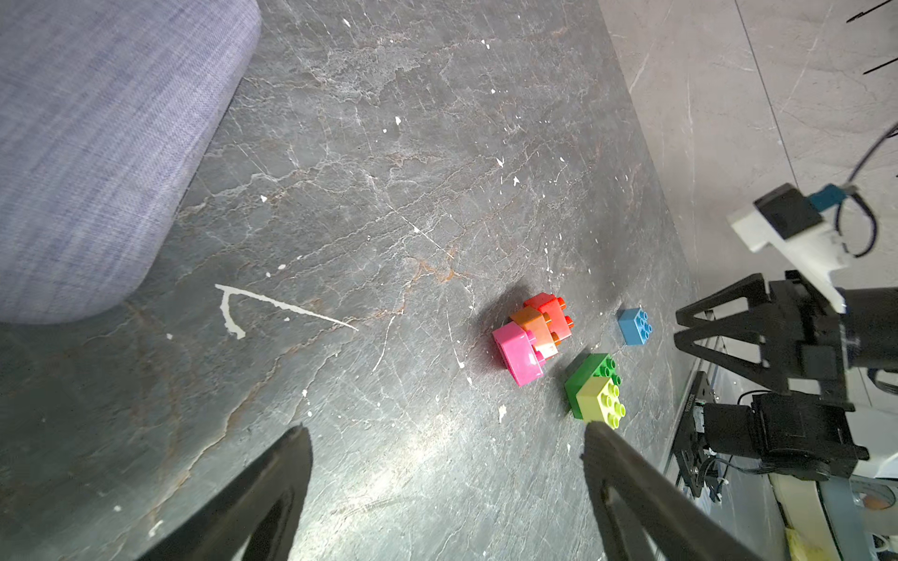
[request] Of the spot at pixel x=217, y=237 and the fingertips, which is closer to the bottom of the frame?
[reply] The fingertips
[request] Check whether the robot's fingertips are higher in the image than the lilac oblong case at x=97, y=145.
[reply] No
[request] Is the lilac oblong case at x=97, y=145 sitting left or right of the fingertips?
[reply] Left
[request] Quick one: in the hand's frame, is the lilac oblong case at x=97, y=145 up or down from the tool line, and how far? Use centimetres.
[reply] Up: 7.6 centimetres
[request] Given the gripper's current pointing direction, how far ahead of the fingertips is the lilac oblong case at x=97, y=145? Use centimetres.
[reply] Roughly 4.2 centimetres
